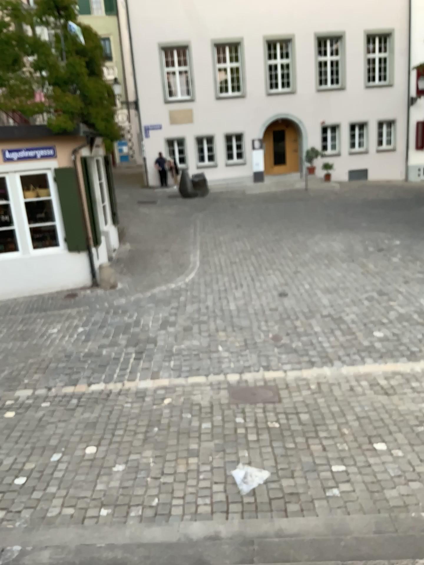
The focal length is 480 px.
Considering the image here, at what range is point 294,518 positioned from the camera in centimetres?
332

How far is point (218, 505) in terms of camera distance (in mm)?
3592

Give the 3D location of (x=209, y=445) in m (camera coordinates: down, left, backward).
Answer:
(1.51, 0.03, -4.36)

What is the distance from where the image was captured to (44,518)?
350 centimetres

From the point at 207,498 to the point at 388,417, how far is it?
1.96m

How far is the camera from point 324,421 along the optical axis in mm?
4570

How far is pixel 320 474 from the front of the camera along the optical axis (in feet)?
12.8

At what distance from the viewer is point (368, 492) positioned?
3650 millimetres

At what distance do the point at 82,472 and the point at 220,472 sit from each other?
3.94 feet

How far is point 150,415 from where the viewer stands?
4.88 metres

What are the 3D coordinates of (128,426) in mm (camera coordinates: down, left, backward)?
(1441, 841, -4738)

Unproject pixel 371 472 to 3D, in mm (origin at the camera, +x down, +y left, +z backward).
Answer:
(1555, -1284, -3875)

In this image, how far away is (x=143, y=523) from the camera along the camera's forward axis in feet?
11.1

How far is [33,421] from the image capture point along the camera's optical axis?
4.90 m
